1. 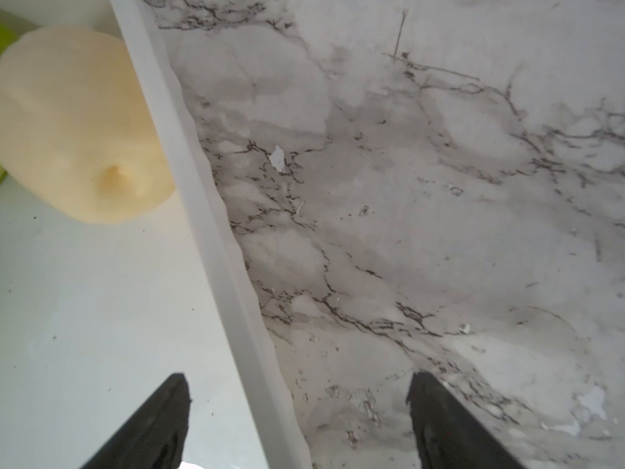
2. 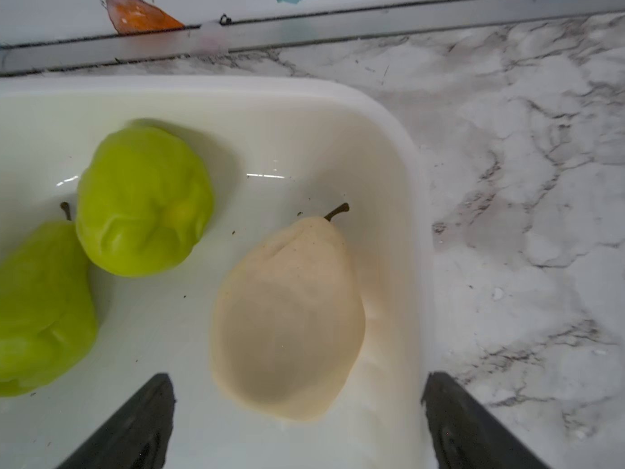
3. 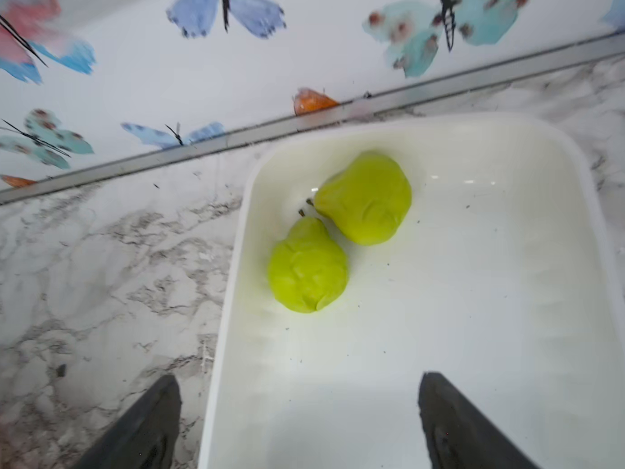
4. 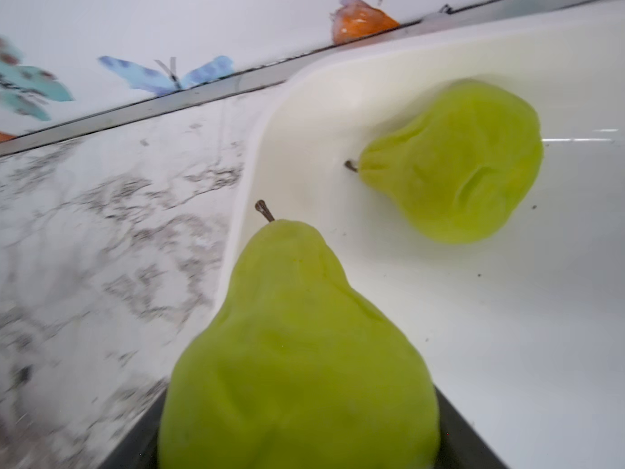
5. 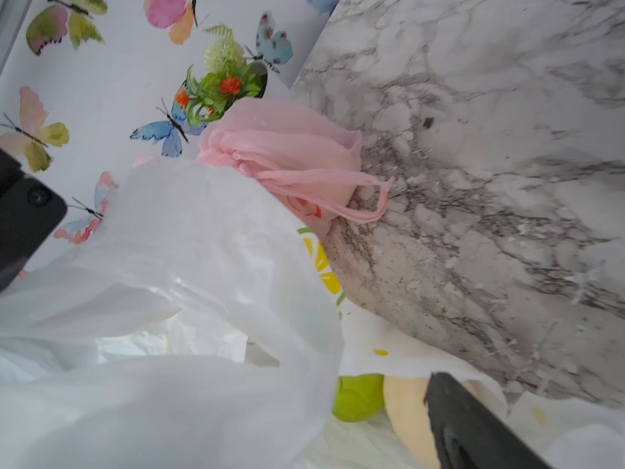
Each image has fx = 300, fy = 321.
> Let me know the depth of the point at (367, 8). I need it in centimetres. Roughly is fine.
50 cm
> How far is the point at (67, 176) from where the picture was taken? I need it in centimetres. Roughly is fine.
49 cm
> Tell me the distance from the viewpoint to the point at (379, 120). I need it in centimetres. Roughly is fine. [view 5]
41 cm
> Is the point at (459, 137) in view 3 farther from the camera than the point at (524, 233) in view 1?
yes
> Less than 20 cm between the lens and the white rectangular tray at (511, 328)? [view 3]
no
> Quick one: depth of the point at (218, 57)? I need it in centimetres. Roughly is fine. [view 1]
17 cm
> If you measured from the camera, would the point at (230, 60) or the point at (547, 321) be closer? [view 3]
the point at (547, 321)
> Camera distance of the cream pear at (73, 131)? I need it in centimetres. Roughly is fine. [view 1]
10 cm
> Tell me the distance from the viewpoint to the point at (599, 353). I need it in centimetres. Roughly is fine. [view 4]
16 cm
